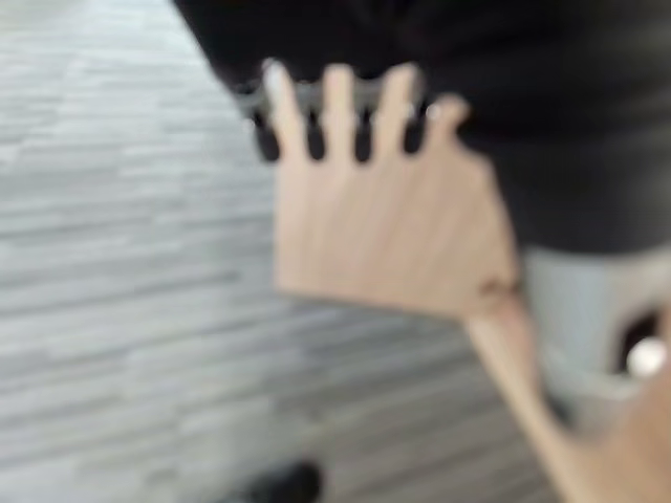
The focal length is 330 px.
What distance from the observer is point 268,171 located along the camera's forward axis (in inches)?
31.81

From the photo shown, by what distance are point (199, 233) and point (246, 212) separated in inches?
4.23

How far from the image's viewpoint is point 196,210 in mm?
695

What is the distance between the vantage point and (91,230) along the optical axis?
0.631 m

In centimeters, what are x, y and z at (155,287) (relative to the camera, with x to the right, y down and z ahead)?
(-31.7, 2.8, 55.9)

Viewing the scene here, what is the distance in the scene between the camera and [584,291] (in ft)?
0.292

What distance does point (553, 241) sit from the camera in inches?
4.00

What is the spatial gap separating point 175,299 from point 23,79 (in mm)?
1021

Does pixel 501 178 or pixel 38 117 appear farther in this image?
pixel 38 117

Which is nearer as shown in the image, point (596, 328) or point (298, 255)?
point (596, 328)

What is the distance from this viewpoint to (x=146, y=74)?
1064mm

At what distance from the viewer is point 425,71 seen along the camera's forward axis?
0.241 feet

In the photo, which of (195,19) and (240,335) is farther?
(240,335)

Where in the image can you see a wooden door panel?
[388,241]

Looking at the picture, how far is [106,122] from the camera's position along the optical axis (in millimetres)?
872

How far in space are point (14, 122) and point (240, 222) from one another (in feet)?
2.324

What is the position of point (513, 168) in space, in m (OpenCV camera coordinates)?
(0.048, -0.029, 0.092)

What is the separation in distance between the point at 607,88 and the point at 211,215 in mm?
708
